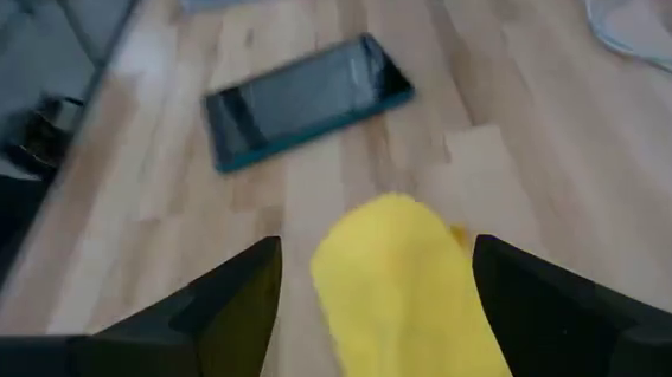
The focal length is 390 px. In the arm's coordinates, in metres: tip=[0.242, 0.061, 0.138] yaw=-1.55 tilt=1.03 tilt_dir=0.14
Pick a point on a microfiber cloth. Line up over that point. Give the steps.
Microfiber cloth: at (408, 284)
Spot straight below the gripper: (407, 368)
Offset right in the picture ≈ 0.005 m
Offset up in the picture ≈ 0.042 m
Picture right, in the arm's axes = (cos(yaw), sin(yaw)) = (cos(-1.55), sin(-1.55)) = (0.021, -1.000)
Picture up, in the arm's axes = (-sin(yaw), cos(yaw)) = (1.000, 0.021)
Move = offset right * picture right + offset up * picture up = 0.005 * (0.021, -1.000) + 0.042 * (1.000, 0.021) = (0.042, -0.004) m
New position = tip + move = (0.242, 0.061) + (0.042, -0.004) = (0.284, 0.057) m
Length of the move = sqrt(0.042^2 + (-0.004)^2) = 0.042 m
Already lined up (within 0.02 m)? 0.042 >= 0.02, so no
